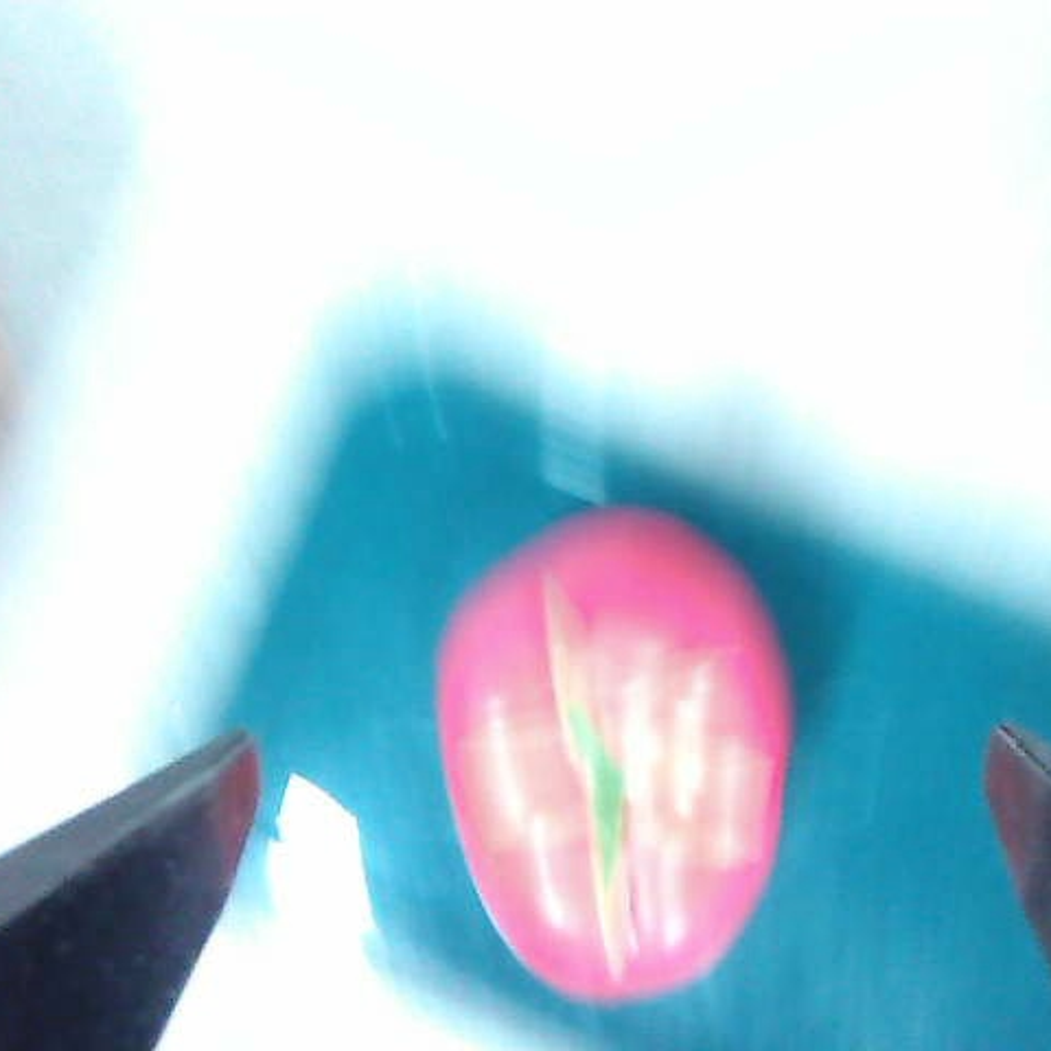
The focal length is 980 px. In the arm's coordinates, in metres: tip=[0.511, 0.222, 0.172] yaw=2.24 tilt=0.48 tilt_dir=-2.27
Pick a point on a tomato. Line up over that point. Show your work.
Tomato: pixel (618, 747)
Spot straight below the gripper: (660, 710)
Offset right in the image: about -0.008 m
Offset up in the image: about -0.007 m
Image right, in the arm's axes = (cos(yaw), sin(yaw)) = (cos(2.24), sin(2.24)) = (-0.620, 0.784)
Image up, in the arm's axes = (-sin(yaw), cos(yaw)) = (-0.784, -0.620)
Move = offset right * image right + offset up * image up = -0.008 * (-0.620, 0.784) + (-0.007) * (-0.784, -0.620) = (0.010, -0.002) m
Goal = tip + move = (0.511, 0.222) + (0.010, -0.002) = (0.521, 0.220) m
Length of the move = sqrt(0.010^2 + (-0.002)^2) = 0.010 m
Already lined up (within 0.02 m)? 0.010 < 0.02, so yes
